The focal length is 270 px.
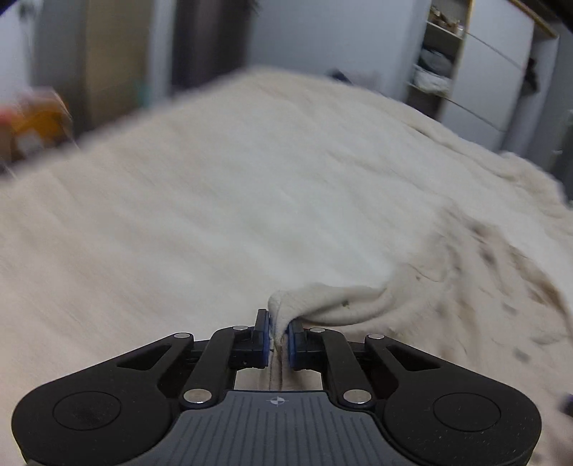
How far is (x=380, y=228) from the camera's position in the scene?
0.36 meters

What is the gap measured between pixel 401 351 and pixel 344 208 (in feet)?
1.06

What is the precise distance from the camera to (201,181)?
15.24 inches

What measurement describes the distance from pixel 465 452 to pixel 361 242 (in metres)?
0.31

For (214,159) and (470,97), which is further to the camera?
(470,97)

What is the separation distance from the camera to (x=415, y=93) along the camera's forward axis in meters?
1.55

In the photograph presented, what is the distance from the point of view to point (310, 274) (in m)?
0.28

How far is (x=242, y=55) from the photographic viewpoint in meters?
1.72

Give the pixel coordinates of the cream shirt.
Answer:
(333,301)

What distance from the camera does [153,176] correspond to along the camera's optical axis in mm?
385

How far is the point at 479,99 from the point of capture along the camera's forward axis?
129.8cm

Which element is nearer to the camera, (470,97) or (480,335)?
(480,335)

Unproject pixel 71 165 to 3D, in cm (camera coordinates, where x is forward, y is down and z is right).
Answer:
(38.2, -17.7, -40.5)

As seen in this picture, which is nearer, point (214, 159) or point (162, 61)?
point (214, 159)

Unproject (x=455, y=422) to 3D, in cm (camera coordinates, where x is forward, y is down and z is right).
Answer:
(4.4, 3.9, 4.1)

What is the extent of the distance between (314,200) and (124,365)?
35.1cm

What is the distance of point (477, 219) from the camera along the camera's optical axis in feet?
1.41

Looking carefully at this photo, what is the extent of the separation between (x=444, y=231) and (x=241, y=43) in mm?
2195

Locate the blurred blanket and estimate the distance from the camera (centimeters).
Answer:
(215,186), 38.0 centimeters
